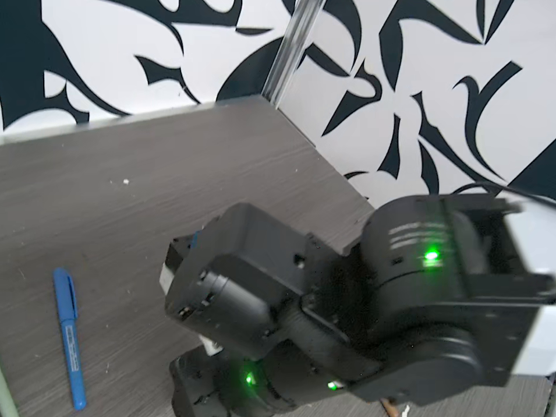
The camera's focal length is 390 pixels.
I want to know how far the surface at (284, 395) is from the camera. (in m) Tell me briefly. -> From where the picture was taken, the surface at (284, 395) is about 0.230 meters away.
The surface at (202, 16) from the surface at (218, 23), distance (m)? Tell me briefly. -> The distance from the surface at (202, 16) to the surface at (218, 23) is 0.040 meters.
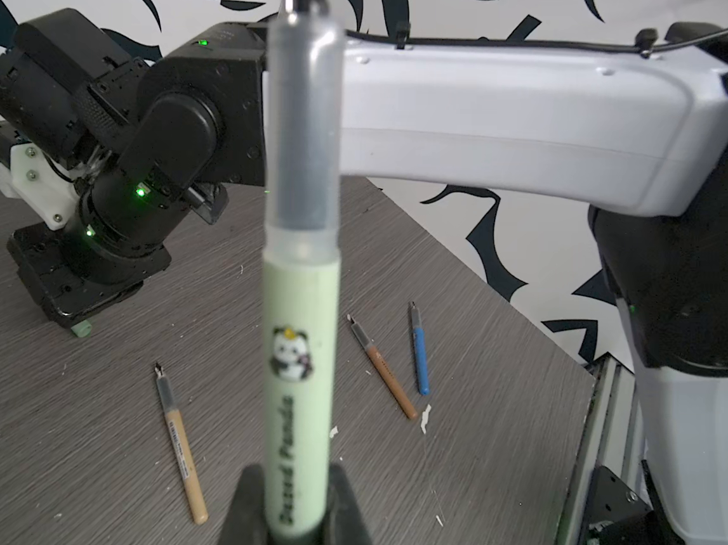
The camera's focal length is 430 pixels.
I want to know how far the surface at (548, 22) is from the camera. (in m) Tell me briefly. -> From where the picture was taken, the surface at (548, 22) is about 0.593 meters away.
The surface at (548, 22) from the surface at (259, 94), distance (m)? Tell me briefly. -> The distance from the surface at (548, 22) to the surface at (259, 94) is 0.551 meters.
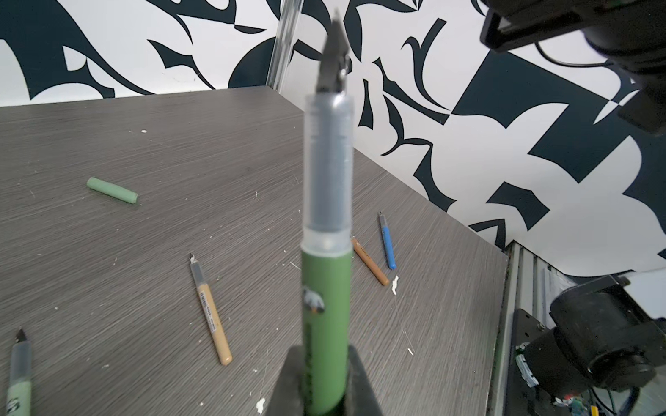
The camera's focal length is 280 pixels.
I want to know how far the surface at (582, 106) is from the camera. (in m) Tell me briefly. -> From where the picture was taken, the surface at (582, 106) is about 0.512 meters away.
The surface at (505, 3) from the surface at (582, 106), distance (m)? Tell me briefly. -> The distance from the surface at (505, 3) to the surface at (582, 106) is 0.538 meters.
